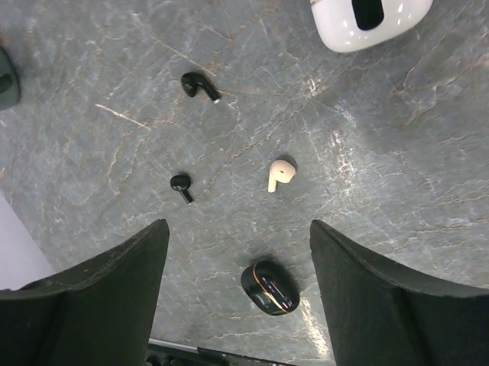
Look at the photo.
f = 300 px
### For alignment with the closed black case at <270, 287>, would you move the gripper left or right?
Right

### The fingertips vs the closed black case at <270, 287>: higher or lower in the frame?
Higher

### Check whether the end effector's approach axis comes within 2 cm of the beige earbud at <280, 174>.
No

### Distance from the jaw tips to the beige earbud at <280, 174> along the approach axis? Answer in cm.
6.2 cm

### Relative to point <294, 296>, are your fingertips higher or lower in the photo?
Higher

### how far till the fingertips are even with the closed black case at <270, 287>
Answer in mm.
17 mm

